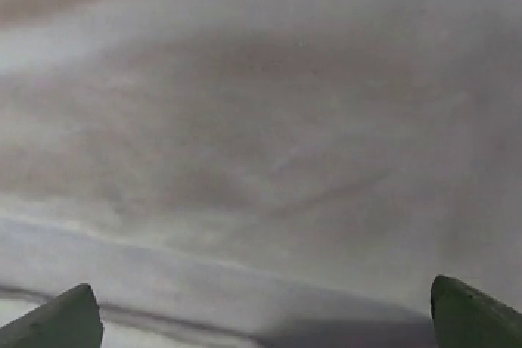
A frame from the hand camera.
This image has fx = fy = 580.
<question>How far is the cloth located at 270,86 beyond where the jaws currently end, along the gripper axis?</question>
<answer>Roughly 5.9 cm.</answer>
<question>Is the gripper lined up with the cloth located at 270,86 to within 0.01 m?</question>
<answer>Nope.</answer>
